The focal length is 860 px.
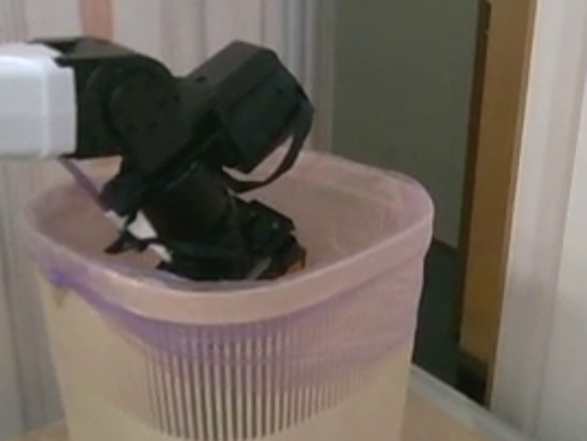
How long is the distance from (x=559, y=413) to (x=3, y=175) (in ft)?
2.03

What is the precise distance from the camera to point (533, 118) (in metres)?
0.85

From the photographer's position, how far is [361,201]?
2.187 feet

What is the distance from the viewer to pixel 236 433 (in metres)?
0.51

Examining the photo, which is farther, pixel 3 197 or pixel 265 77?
pixel 3 197

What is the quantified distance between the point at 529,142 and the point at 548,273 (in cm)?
13.5

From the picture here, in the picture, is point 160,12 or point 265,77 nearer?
point 265,77

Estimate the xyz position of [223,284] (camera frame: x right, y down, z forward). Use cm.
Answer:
(-3.8, 3.5, 46.9)

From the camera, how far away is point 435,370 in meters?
1.05

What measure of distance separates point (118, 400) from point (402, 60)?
7.450 ft

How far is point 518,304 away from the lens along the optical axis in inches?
36.22

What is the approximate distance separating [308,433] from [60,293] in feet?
0.59

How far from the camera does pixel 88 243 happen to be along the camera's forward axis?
2.041ft

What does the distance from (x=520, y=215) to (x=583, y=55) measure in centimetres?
17.8

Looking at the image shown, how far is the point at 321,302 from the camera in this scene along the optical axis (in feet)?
1.61

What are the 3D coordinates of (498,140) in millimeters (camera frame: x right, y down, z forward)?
(210, -82, 890)

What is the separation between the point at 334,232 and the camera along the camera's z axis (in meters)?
0.69

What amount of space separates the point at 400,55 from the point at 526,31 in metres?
1.88

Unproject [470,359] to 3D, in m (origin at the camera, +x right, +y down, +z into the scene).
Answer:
(0.203, 0.159, 0.992)

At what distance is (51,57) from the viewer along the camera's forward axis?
0.45 metres
